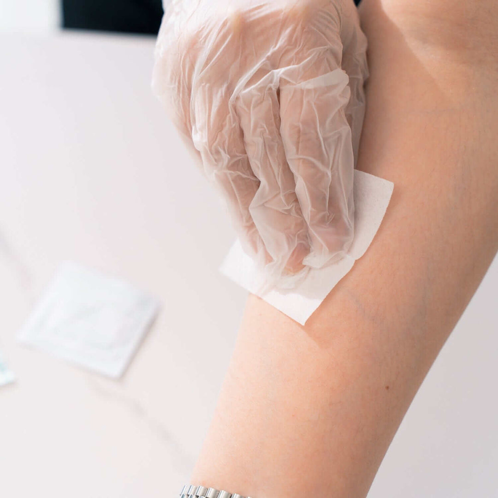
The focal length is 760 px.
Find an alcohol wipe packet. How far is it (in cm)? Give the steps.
Position in the image: (90, 319)
Endpoints: (30, 316), (150, 323)
Span in pixels = sqrt((150 - 30)^2 + (323 - 316)^2) = 120 px
True span ≈ 5.3 cm
Distance from the camera = focal length * true span / span in pixels = 760 * 5.3 / 120 = 33.6 cm
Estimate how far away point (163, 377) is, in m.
0.318
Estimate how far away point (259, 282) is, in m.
0.254
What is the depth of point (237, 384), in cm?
24.7
